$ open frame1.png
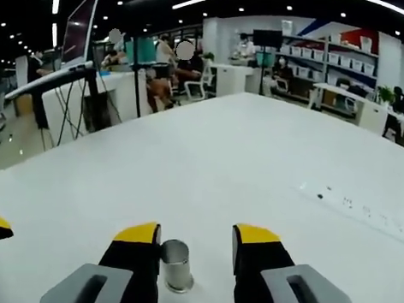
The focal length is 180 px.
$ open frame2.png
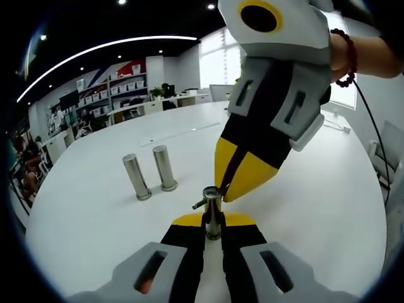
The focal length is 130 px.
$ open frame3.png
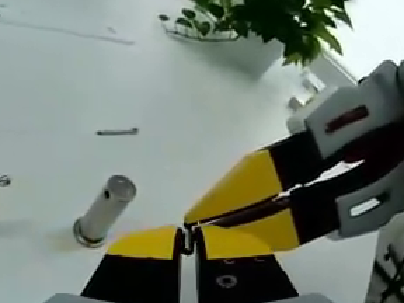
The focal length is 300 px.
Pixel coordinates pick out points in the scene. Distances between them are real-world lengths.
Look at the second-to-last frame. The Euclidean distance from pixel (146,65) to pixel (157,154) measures 219 in.
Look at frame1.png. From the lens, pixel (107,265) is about 2 in away.
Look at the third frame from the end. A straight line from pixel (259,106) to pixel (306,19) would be 209 in long.
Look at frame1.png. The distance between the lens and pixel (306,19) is 136 in.
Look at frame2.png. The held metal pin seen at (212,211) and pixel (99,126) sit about 206 in from each other.
